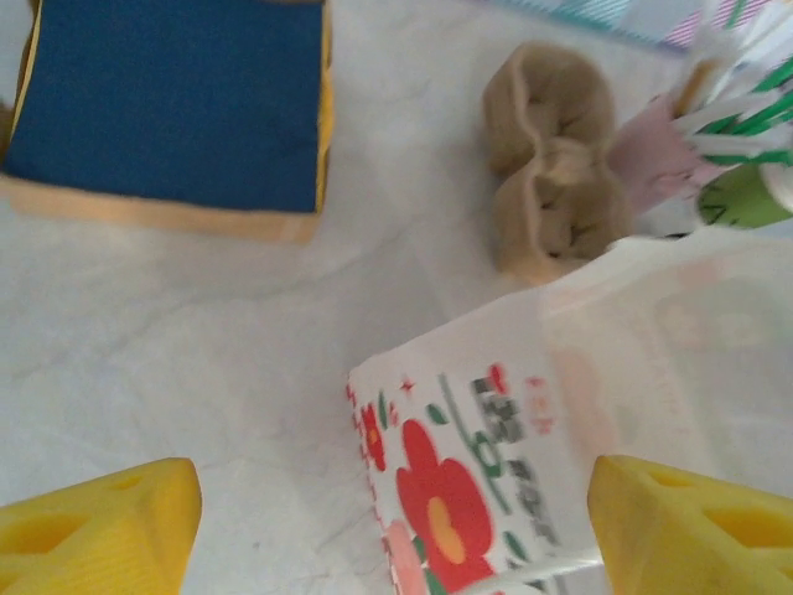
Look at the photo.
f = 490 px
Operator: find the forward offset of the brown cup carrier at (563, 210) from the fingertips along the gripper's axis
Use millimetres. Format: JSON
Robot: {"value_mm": 363}
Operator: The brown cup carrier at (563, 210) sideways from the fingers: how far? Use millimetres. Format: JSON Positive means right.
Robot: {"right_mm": 158}
